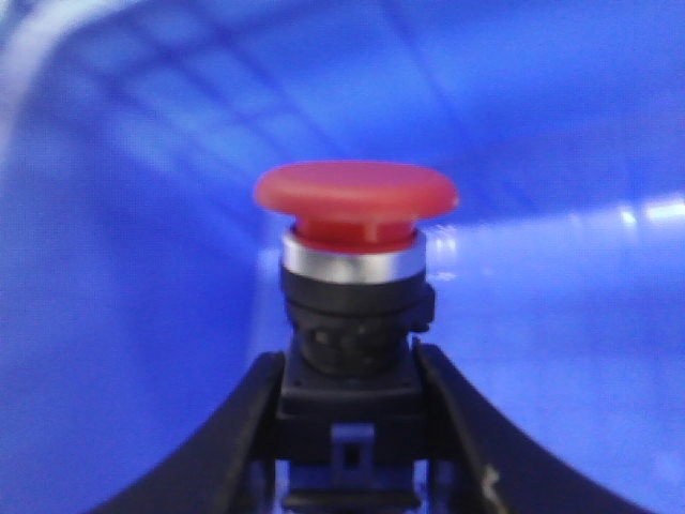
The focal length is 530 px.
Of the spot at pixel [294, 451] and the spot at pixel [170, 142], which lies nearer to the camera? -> the spot at pixel [294, 451]
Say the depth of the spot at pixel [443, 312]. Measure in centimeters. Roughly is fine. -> approximately 26 cm
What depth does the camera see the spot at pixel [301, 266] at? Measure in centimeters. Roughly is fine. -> approximately 9 cm
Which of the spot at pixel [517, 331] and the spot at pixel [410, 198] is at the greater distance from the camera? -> the spot at pixel [517, 331]
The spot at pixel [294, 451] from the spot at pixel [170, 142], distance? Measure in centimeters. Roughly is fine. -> approximately 22 cm
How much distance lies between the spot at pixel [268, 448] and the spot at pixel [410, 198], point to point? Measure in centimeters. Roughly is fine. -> approximately 4 cm
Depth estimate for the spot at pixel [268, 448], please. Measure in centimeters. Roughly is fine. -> approximately 8 cm
